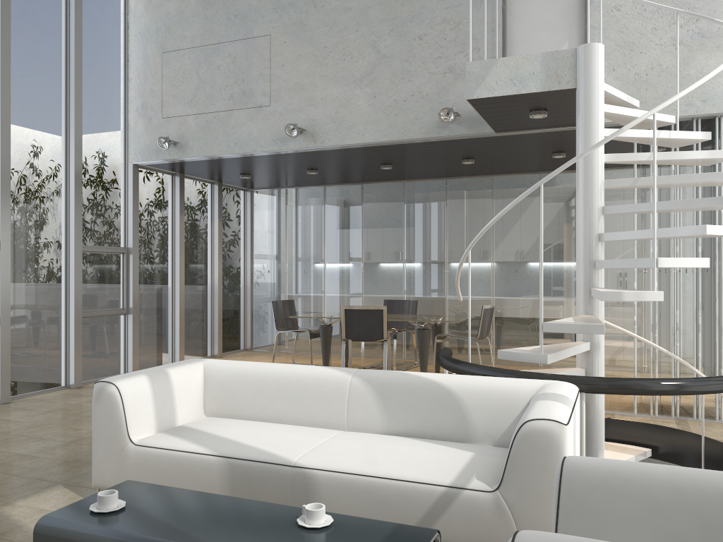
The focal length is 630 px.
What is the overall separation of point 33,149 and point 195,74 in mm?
2040

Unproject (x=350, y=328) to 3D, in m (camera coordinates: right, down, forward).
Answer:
(-0.13, 0.68, 7.37)

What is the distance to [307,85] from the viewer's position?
697 cm

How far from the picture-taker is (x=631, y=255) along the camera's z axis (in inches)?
324

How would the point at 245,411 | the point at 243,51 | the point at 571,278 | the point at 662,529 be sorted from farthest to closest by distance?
the point at 571,278 → the point at 243,51 → the point at 245,411 → the point at 662,529

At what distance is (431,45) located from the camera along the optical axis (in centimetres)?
643

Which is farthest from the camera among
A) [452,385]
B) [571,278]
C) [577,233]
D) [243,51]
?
[571,278]

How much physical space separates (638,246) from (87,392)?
591cm

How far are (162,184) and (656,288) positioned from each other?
6291 mm

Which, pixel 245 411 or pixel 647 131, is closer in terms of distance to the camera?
pixel 245 411

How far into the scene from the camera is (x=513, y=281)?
29.0 ft

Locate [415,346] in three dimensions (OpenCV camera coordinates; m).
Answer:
(0.75, 1.04, 8.66)

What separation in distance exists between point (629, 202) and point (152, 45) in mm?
6430

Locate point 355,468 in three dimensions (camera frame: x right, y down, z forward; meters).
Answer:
(-0.03, 0.95, 2.99)

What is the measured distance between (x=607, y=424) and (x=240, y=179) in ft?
20.1

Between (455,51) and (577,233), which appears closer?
(577,233)

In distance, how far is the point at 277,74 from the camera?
280 inches

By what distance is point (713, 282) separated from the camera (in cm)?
558

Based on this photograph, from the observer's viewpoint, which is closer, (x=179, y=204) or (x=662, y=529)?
(x=662, y=529)

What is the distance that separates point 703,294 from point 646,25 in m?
2.55

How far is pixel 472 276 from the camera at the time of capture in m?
9.05

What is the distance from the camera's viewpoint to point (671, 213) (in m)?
5.62

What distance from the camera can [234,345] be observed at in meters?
10.2
